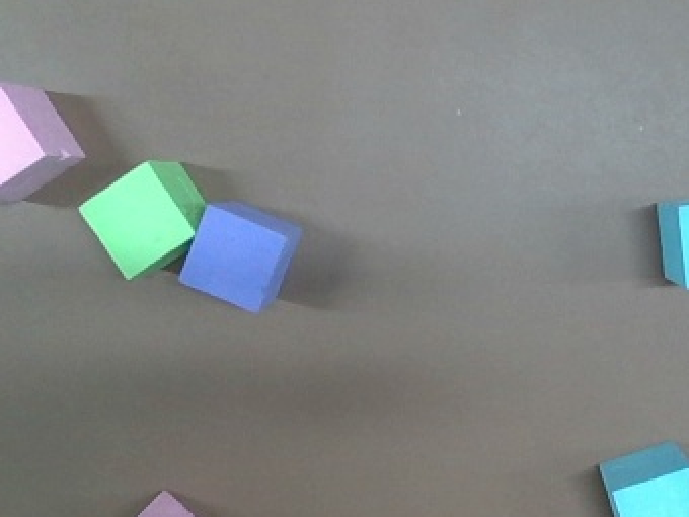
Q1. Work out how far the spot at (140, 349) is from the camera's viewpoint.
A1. About 0.636m.

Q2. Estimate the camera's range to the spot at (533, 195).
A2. Depth: 0.578m.

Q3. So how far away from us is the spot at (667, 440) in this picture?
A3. Somewhere near 0.581m.

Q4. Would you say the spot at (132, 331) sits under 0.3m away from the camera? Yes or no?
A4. No

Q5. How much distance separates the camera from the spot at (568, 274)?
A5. Somewhere near 0.580m.

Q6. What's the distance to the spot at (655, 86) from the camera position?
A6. About 0.556m.

